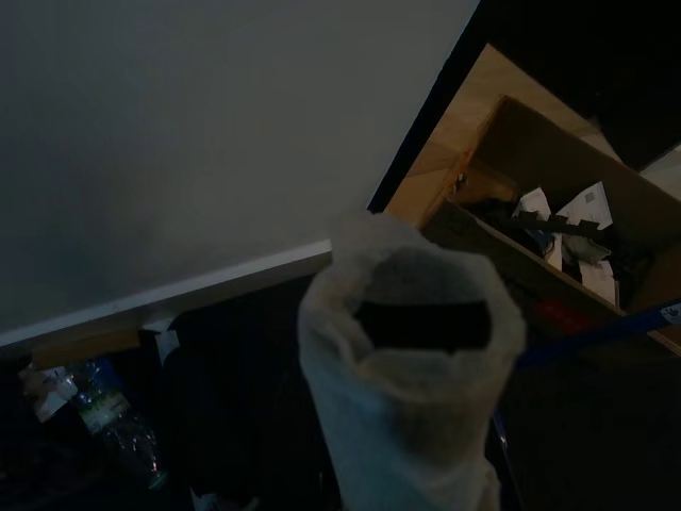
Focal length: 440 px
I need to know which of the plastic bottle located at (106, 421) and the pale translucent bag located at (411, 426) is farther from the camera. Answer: The plastic bottle, it's more distant.
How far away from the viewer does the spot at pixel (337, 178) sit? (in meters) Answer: The spot at pixel (337, 178) sits about 0.492 meters away.
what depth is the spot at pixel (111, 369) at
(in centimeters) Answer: Around 57.4 centimeters.
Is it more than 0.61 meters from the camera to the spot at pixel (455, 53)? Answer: No.
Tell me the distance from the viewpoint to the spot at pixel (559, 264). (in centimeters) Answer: I'd estimate 74.5 centimeters.
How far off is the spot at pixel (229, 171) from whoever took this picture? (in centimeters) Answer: Roughly 39.7 centimeters from the viewpoint.
